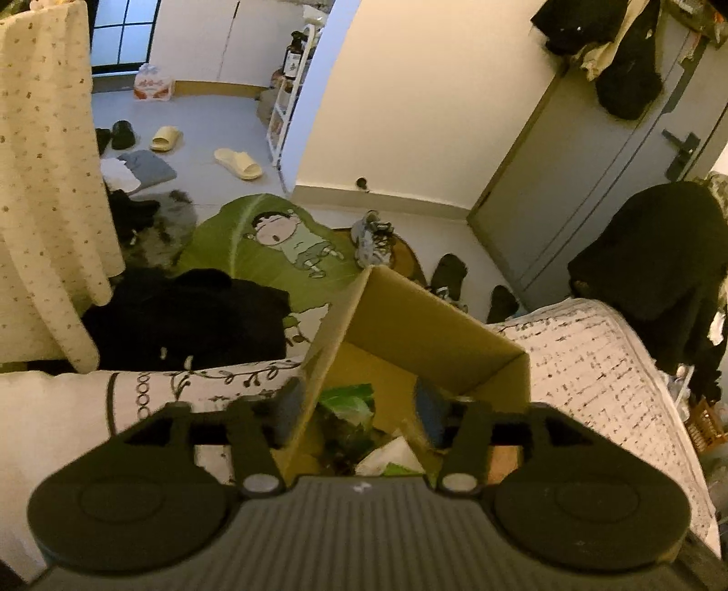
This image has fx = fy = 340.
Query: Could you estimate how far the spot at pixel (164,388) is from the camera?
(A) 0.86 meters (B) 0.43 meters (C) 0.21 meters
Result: (C) 0.21 meters
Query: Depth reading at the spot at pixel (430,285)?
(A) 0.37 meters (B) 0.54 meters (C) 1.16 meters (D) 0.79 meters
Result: (C) 1.16 meters
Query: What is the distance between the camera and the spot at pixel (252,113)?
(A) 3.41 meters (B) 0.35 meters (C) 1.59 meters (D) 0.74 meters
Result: (C) 1.59 meters
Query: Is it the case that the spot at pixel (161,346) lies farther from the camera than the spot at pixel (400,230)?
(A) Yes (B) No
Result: (B) No
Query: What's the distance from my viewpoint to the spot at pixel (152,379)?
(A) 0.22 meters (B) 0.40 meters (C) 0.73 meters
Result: (A) 0.22 meters
